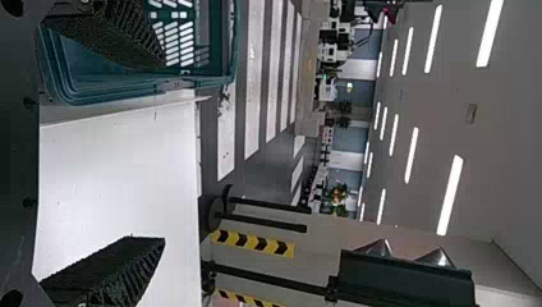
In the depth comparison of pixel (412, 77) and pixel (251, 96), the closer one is pixel (251, 96).
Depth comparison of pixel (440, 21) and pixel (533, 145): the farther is pixel (440, 21).
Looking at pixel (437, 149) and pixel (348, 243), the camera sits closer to pixel (348, 243).
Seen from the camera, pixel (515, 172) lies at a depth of eight feet.
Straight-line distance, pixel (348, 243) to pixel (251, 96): six feet.
